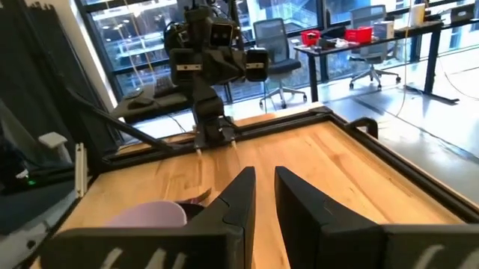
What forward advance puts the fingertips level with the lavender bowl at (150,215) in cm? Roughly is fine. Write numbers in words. twenty-four centimetres
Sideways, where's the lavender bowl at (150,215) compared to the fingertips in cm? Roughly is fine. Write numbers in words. left seventeen centimetres
